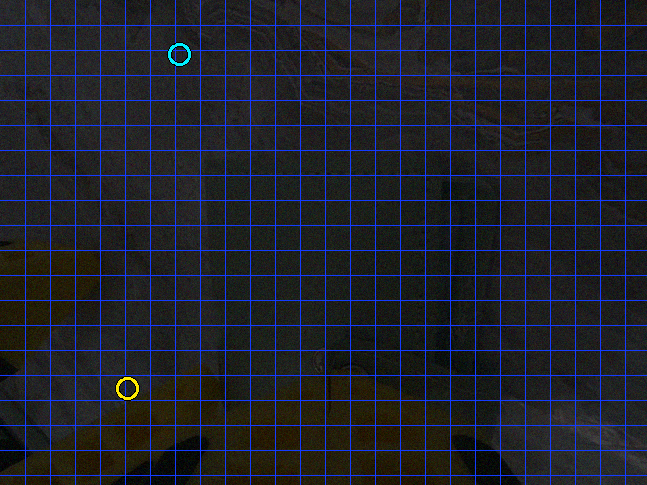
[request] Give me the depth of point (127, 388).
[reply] Approx. 19.4 cm.
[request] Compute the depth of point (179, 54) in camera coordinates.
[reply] Approx. 13.3 cm.
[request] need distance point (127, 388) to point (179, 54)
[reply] Approx. 15.7 cm.
